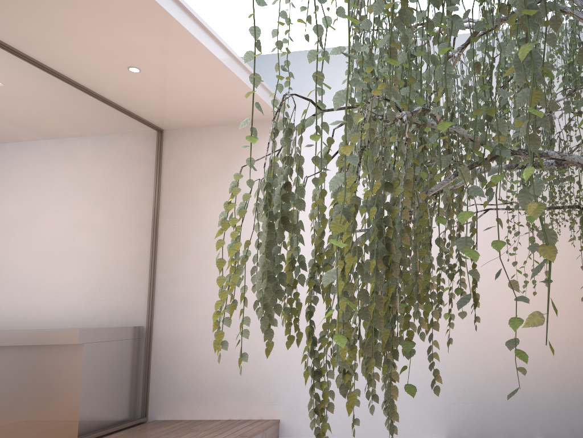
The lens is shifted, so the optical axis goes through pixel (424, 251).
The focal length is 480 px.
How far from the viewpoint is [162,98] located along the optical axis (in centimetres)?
361

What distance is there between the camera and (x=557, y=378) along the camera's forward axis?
3.54 m

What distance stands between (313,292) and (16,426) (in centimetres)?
296

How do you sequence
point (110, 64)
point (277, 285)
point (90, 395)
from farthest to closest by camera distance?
point (90, 395) > point (110, 64) > point (277, 285)

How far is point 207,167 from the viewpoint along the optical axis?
4107 mm

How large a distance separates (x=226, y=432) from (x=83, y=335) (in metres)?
1.20

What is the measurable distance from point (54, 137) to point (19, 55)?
19.8 inches

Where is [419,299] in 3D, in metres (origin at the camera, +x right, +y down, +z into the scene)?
(-0.01, 0.12, 1.16)

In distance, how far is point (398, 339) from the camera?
0.99 meters

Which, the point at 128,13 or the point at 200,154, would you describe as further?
the point at 200,154

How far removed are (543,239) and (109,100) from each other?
4024 millimetres

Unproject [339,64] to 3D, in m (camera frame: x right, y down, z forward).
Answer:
(-0.77, -1.59, 4.06)

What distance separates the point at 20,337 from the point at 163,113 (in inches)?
76.2

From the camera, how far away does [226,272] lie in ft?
13.0

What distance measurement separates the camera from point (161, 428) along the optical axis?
3.61 m

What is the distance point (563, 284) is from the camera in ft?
11.8

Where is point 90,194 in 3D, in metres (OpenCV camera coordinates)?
(-2.40, -0.40, 3.41)

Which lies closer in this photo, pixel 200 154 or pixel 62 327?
pixel 62 327

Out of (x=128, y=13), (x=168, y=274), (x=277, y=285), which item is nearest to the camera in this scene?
(x=277, y=285)

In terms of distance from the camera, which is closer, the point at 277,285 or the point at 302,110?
the point at 277,285

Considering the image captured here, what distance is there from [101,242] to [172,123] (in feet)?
3.89

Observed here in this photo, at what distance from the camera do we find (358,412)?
370 centimetres

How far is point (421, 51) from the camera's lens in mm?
1070
